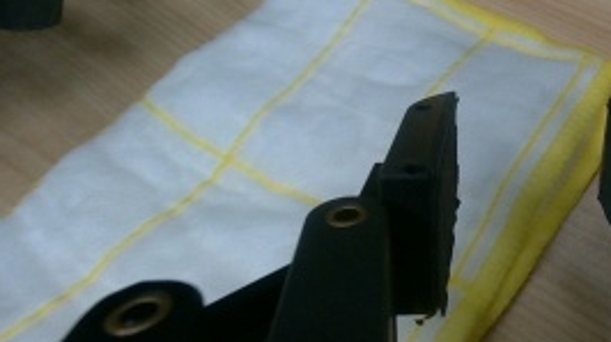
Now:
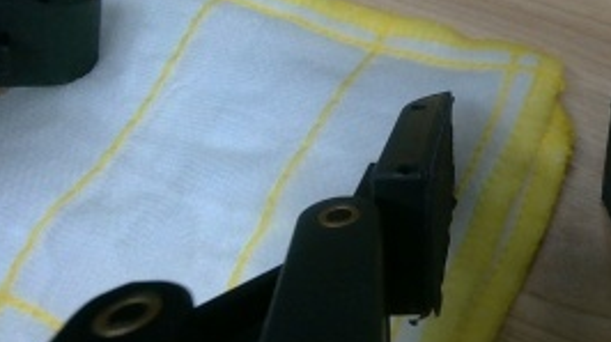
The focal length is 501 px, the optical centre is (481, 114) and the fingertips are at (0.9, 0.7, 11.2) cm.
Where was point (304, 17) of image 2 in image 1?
[438, 8]
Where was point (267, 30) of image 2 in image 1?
[413, 14]
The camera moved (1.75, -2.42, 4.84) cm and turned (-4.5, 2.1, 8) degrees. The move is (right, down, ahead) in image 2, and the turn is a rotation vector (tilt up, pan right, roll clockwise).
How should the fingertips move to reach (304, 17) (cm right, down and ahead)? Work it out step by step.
Same point in image 1: (438, 8)
Lens distortion: small
Corrected for the turn = (438, 8) rotated by (4.5, -2.1, -8) degrees = (401, -26)
Parallax in x = 401 - 304 = 97 px
Pixels from centre = 401 - 481 = -80 px
Depth = (focal length * move right - pixels from centre * move ahead) / parallax = (501 * 1.75 - (-80) * 4.84) / 97 = (876.75 - (-387.2)) / 97 = 1263.95 / 97 = 13.0 cm
Right of the camera = (x - centre x) * depth / focal length = (304 - 481) * 13.0 / 501 = -4.6 cm
Down from the camera = (y - centre y) * depth / focal length = (17 - 114) * 13.0 / 501 = -2.5 cm
From the fingertips = (right, down, depth) - fingertips = (-4.6, -2.5, 13.0) - (0.9, 0.7, 11.2) = (-5.5, -3.2, 1.8) cm
Between the fingers? no
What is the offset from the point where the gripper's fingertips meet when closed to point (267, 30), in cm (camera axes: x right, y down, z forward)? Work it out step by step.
Same point in image 1: (413, 14)
Lens distortion: small
Corrected for the turn = (413, 14) rotated by (4.5, -2.1, -8) degrees = (376, -16)
Parallax in x = 376 - 267 = 109 px
Pixels from centre = 376 - 481 = -105 px
Depth = (focal length * move right - pixels from centre * move ahead) / parallax = (501 * 1.75 - (-105) * 4.84) / 109 = (876.75 - (-508.2)) / 109 = 1384.95 / 109 = 12.7 cm
Right of the camera = (x - centre x) * depth / focal length = (267 - 481) * 12.7 / 501 = -5.4 cm
Down from the camera = (y - centre y) * depth / focal length = (30 - 114) * 12.7 / 501 = -2.1 cm
From the fingertips = (right, down, depth) - fingertips = (-5.4, -2.1, 12.7) - (0.9, 0.7, 11.2) = (-6.3, -2.8, 1.5) cm
Between the fingers? no
